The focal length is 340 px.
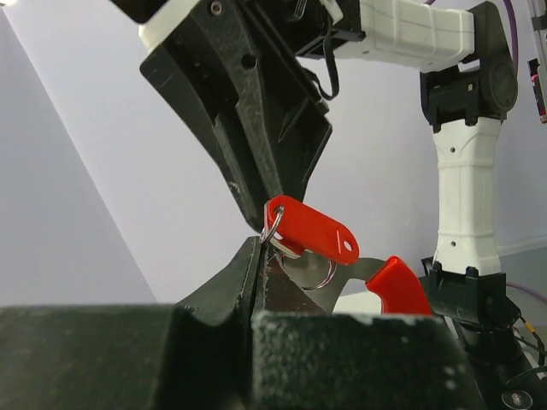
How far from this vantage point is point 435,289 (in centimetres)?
45.0

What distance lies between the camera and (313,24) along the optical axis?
26.1cm

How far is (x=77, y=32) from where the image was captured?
0.786m

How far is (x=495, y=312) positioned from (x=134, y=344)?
487 mm

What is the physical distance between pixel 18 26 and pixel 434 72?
0.961 meters

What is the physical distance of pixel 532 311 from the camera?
51.8 centimetres

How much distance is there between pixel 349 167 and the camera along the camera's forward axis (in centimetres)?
73.4

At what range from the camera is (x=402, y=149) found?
0.696 meters

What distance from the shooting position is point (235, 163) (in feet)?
0.577

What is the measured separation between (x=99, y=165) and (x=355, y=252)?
2.968 feet

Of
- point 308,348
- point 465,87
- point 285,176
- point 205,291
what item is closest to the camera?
point 308,348

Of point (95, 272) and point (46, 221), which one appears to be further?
point (95, 272)

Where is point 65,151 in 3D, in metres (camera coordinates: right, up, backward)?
(-0.528, 0.147, -0.853)

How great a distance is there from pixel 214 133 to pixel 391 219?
0.640 metres

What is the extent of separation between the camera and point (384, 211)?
746mm

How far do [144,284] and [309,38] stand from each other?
0.888m

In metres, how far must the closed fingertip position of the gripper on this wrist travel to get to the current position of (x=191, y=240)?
0.780

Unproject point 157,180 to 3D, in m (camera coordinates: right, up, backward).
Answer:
(-0.294, 0.073, -0.864)

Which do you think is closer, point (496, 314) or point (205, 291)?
point (205, 291)

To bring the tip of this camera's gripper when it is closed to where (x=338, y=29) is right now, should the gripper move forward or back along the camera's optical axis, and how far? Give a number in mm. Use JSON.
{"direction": "forward", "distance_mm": 134}

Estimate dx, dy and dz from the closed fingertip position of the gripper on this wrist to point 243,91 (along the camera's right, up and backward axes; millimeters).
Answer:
(-9, 76, -18)

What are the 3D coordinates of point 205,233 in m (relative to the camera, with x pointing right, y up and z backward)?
(-0.173, -0.065, -0.880)

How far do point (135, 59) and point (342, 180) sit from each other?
0.553 meters

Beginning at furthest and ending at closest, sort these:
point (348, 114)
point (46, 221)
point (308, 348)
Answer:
point (46, 221) > point (348, 114) > point (308, 348)

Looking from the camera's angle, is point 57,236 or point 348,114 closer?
point 348,114

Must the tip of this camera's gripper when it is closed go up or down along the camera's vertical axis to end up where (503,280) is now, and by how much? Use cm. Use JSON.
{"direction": "down", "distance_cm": 7.3}

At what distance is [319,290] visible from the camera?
0.149m
